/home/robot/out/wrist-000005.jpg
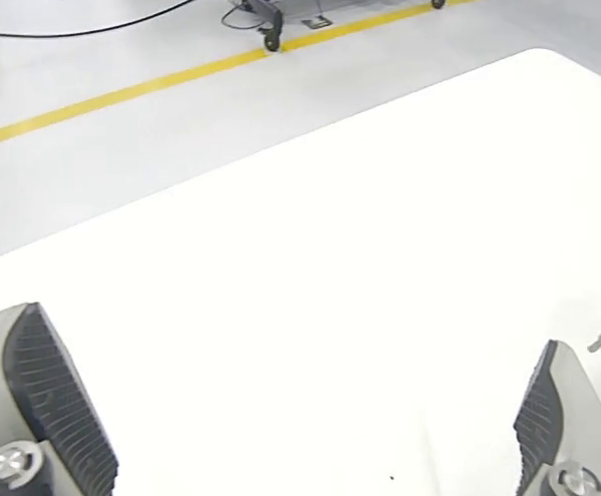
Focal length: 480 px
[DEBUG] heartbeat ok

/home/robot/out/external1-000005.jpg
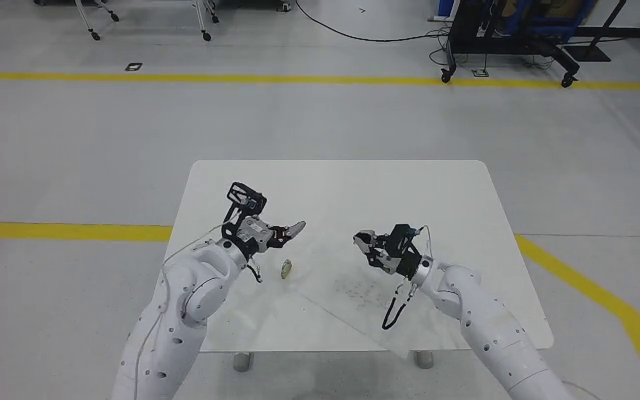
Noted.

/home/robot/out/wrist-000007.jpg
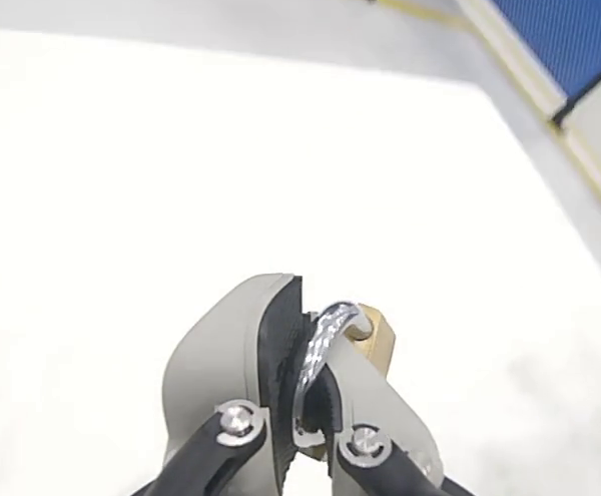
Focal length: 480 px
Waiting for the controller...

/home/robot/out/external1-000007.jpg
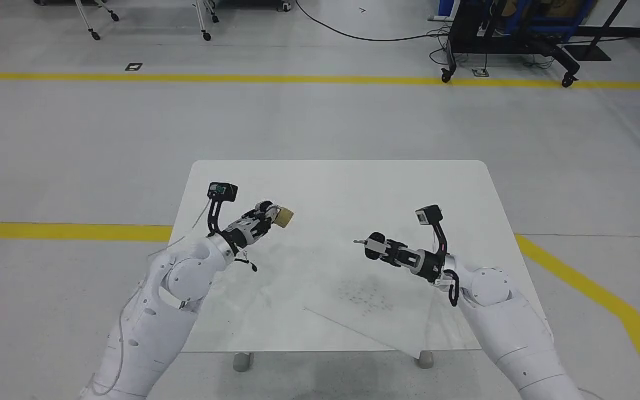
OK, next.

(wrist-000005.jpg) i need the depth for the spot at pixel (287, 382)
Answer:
The depth of the spot at pixel (287, 382) is 34.2 centimeters.
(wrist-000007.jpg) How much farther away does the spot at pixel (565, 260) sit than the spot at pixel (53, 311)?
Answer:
The difference in camera distance, the spot at pixel (565, 260) minus the spot at pixel (53, 311), is 36.1 centimeters.
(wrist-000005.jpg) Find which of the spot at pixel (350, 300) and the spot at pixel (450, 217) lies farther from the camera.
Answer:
Depth comparison of the spot at pixel (350, 300) and the spot at pixel (450, 217): the farther is the spot at pixel (450, 217).
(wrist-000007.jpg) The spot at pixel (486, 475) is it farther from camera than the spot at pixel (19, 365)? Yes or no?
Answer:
Yes
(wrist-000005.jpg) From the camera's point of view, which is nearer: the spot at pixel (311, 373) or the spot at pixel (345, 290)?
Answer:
Of the spot at pixel (311, 373) and the spot at pixel (345, 290), the camera is closer to the spot at pixel (311, 373).
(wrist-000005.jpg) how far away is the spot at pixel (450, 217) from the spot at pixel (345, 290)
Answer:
As the crow flies, the spot at pixel (345, 290) to the spot at pixel (450, 217) is 13.9 centimeters.
